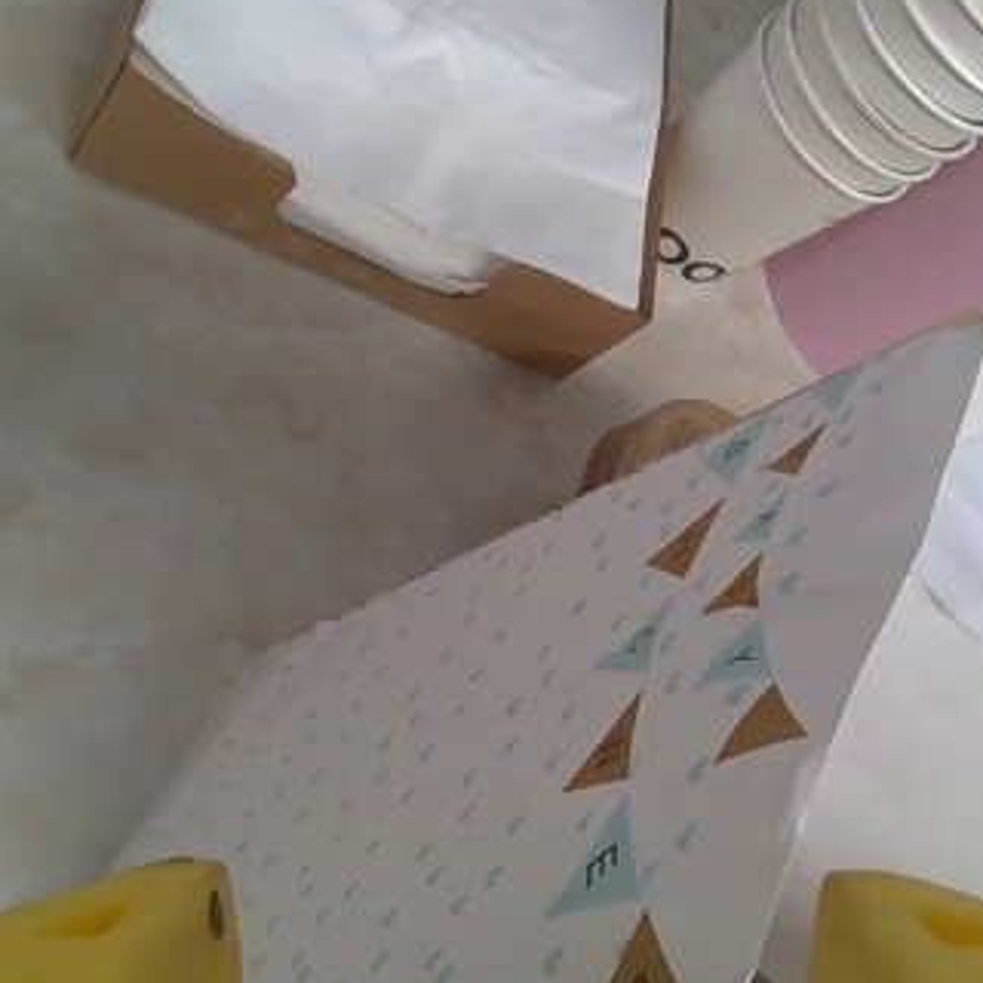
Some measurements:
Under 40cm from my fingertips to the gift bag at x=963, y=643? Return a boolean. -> true
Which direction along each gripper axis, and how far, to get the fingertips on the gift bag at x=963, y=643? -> 8.8cm right; 6.3cm down; 13.5cm forward
